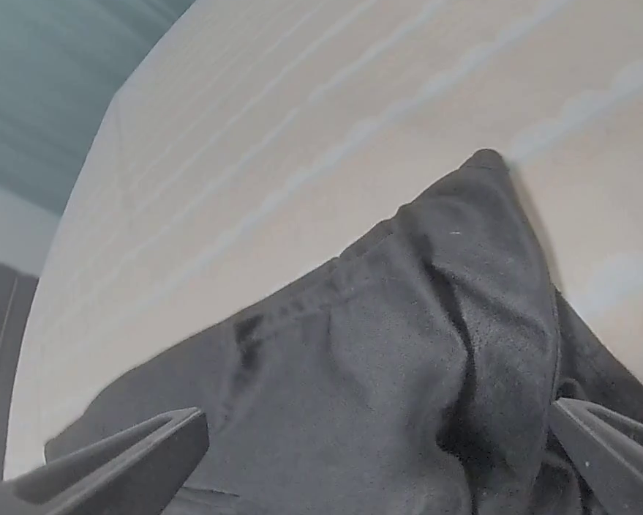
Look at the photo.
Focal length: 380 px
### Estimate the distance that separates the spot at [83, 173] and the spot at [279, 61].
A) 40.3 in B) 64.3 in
A

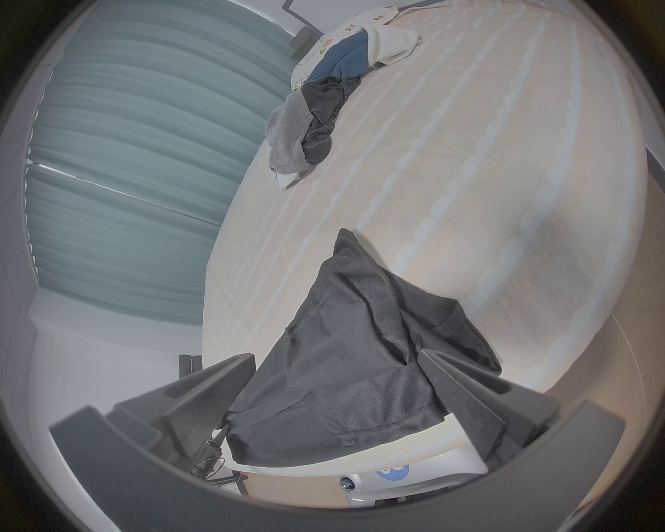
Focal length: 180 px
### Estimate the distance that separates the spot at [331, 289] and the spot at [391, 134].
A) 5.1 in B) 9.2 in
B

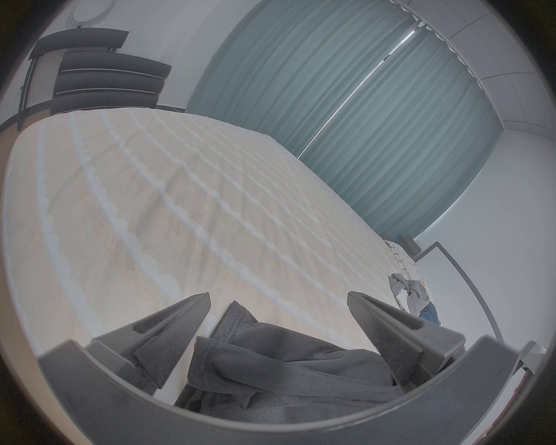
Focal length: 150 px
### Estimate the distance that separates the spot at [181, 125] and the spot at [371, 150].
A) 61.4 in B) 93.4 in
A

